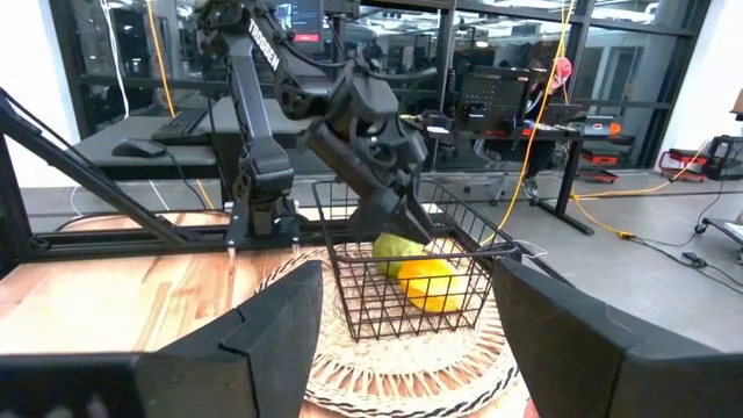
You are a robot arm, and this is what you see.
State the distance between the gripper fingertips and the basket seen at (432, 302).
Answer:
41.5 cm.
What's the along-axis gap between the gripper tips and the yellow fruit seen at (422, 272)?
Answer:
36.7 cm.
Before grasping the yellow fruit seen at (422, 272), does the gripper need to go left?
Answer:
Nope.
